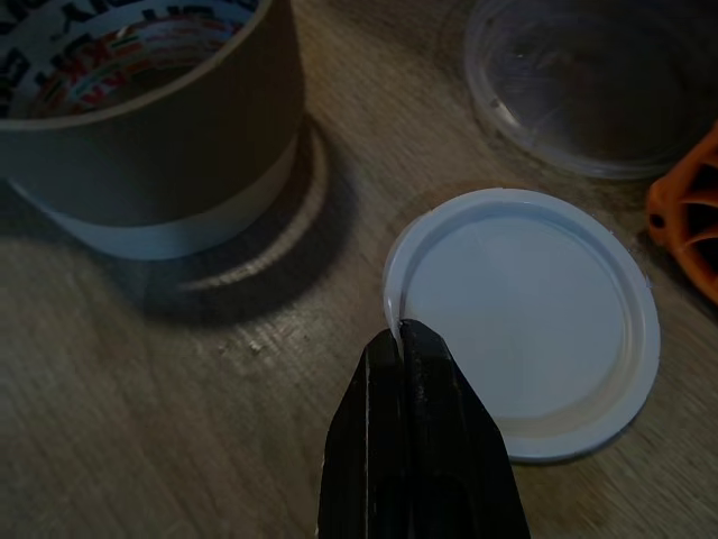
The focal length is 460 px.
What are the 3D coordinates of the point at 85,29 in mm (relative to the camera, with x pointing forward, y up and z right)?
(132, 69, -79)

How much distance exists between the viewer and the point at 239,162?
108 mm

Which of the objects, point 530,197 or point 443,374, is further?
point 530,197

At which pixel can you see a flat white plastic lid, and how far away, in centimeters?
(523,313), 12.2 centimeters

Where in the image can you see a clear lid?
[583, 78]

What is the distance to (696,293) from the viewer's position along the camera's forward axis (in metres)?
0.128

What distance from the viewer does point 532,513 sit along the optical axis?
109 mm

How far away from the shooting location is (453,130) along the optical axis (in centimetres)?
14.9

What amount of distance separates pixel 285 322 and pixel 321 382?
0.019m

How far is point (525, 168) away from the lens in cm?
14.5

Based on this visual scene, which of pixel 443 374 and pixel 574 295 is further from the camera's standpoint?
pixel 574 295

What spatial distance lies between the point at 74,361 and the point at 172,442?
0.114 feet

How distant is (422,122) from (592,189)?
0.191ft

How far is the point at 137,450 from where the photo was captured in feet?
0.371

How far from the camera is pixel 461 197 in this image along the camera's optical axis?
13.2 cm

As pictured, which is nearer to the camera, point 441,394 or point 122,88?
point 441,394

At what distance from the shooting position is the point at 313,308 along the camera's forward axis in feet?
0.417

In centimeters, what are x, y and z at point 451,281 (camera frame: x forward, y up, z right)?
(12.2, -0.4, 2.6)

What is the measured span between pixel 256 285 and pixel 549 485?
0.092 meters
